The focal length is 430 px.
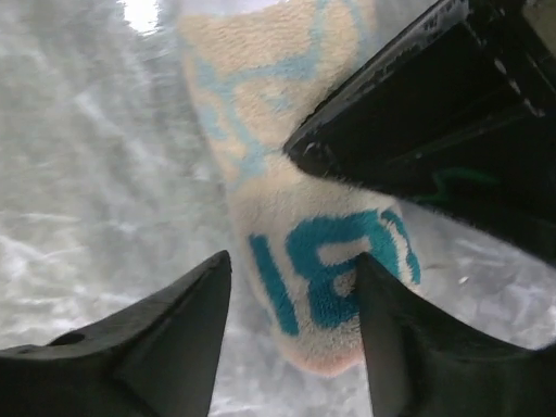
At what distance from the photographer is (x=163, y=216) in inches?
7.40

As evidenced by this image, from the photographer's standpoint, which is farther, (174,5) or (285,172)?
(174,5)

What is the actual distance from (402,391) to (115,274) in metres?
0.16

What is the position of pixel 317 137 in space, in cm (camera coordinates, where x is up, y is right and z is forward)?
(2.1, 1.2, 12.4)

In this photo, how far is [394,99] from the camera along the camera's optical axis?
0.10 metres

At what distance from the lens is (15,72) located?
0.17 metres

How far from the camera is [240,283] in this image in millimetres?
201

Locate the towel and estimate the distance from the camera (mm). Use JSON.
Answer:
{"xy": [299, 247], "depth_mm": 141}

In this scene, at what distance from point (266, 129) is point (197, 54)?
31 millimetres

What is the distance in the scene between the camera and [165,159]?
0.18 meters

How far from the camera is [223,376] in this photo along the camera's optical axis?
0.22 meters

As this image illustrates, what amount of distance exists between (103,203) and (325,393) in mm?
147

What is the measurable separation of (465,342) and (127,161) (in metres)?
0.15

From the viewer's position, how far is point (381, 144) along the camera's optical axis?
0.370 feet

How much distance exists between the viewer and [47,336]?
0.679 feet

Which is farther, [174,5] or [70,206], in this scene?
[70,206]

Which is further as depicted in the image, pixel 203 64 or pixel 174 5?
pixel 174 5

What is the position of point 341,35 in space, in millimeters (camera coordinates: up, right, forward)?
(52, 19, 126)
